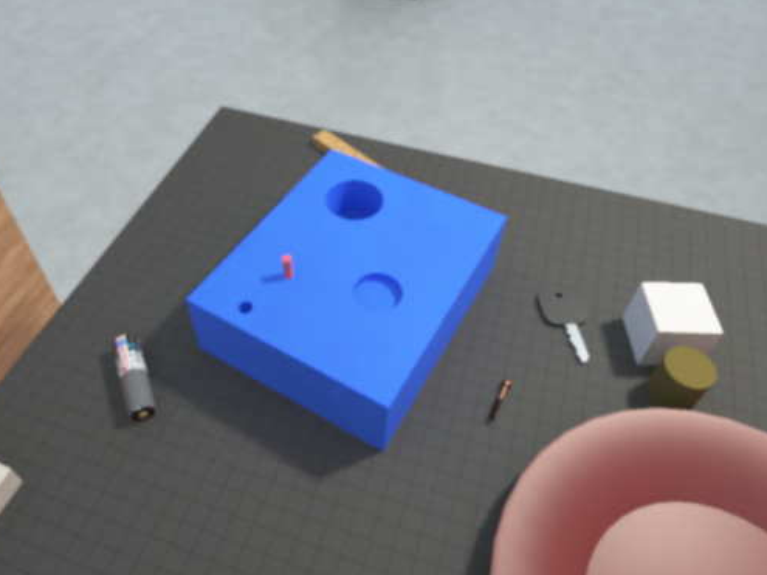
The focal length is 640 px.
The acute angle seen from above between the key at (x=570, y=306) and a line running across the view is 83 deg.
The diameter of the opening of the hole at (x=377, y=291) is 3 centimetres.
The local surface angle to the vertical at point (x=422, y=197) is 90 deg.
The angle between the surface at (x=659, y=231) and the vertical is 90 deg.
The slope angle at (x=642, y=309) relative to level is 89 deg.
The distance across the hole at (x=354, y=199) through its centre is 4 centimetres.
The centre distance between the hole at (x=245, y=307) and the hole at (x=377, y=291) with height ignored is 7 centimetres.
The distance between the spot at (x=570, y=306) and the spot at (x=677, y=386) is 8 centimetres.
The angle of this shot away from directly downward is 39 deg.
